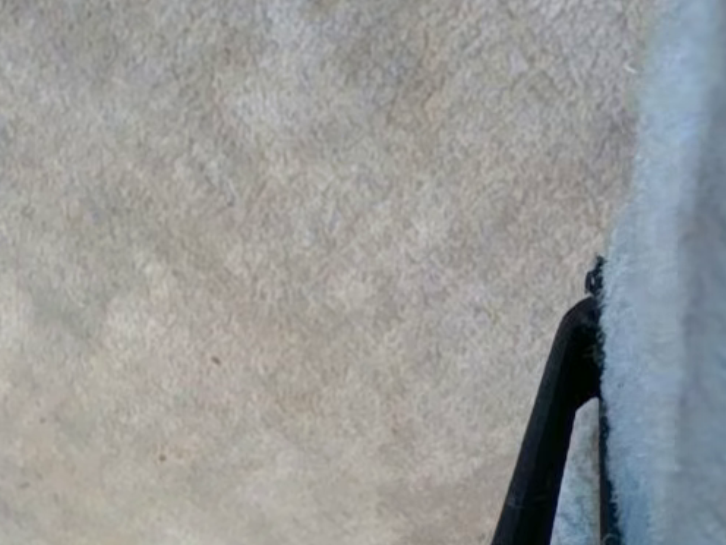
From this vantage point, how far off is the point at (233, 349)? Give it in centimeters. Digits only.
45.7
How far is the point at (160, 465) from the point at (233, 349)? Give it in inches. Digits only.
5.4
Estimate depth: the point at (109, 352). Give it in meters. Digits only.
0.502
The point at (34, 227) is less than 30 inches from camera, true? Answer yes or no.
yes
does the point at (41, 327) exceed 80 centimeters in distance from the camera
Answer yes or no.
no
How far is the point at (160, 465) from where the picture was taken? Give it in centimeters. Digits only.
55.9
